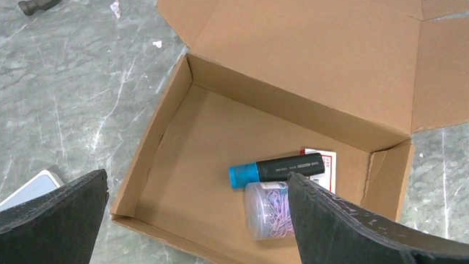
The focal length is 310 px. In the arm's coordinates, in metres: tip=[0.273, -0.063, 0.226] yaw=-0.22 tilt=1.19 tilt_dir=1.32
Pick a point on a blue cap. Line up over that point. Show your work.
Blue cap: pixel (242, 173)
Where the gripper would land: (192, 212)
Error right in the image ~ 0.055 m
Error up in the image ~ 0.041 m
Image right, in the arm's axes = (cos(yaw), sin(yaw)) = (cos(-0.22), sin(-0.22)) = (0.976, -0.218)
Image up, in the arm's axes = (-sin(yaw), cos(yaw)) = (0.218, 0.976)
Move = error right * image right + error up * image up = 0.055 * (0.976, -0.218) + 0.041 * (0.218, 0.976) = (0.063, 0.028) m
New position = tip + move = (0.273, -0.063) + (0.063, 0.028) = (0.336, -0.035) m
Distance to move = sqrt(0.063**2 + 0.028**2) = 0.069 m
Lined up to begin with (within 0.02 m)? 0.069 >= 0.02, so no
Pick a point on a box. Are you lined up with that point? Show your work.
Box: pixel (327, 65)
Where the gripper would land: (192, 212)
Error right in the image ~ 0.150 m
Error up in the image ~ 0.160 m
Image right, in the arm's axes = (cos(yaw), sin(yaw)) = (cos(-0.22), sin(-0.22)) = (0.976, -0.218)
Image up, in the arm's axes = (-sin(yaw), cos(yaw)) = (0.218, 0.976)
Move = error right * image right + error up * image up = 0.150 * (0.976, -0.218) + 0.160 * (0.218, 0.976) = (0.181, 0.123) m
New position = tip + move = (0.273, -0.063) + (0.181, 0.123) = (0.454, 0.060) m
Distance to move = sqrt(0.181**2 + 0.123**2) = 0.219 m
Lined up (within 0.02 m)? 0.219 >= 0.02, so no
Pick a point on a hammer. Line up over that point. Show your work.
Hammer: pixel (45, 0)
Where the gripper would land: (192, 212)
Error right in the image ~ -0.196 m
Error up in the image ~ 0.264 m
Image right, in the arm's axes = (cos(yaw), sin(yaw)) = (cos(-0.22), sin(-0.22)) = (0.976, -0.218)
Image up, in the arm's axes = (-sin(yaw), cos(yaw)) = (0.218, 0.976)
Move = error right * image right + error up * image up = -0.196 * (0.976, -0.218) + 0.264 * (0.218, 0.976) = (-0.134, 0.300) m
New position = tip + move = (0.273, -0.063) + (-0.134, 0.300) = (0.139, 0.237) m
Distance to move = sqrt((-0.134)**2 + 0.300**2) = 0.329 m
Lined up to begin with (within 0.02 m)? 0.329 >= 0.02, so no
